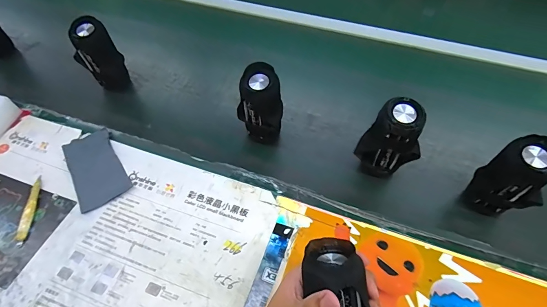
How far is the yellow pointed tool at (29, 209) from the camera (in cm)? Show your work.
Edge pixels: (40, 176), (18, 243)
Real size across the line of sight ~ 11.4 cm
Size in pixels = sqrt((40 - 18)**2 + (243 - 176)**2) = 71 px
Focal length ~ 320 px
Distance = focal length * real size / size in pixels = 320 * 11.4 / 71 = 51.4 cm
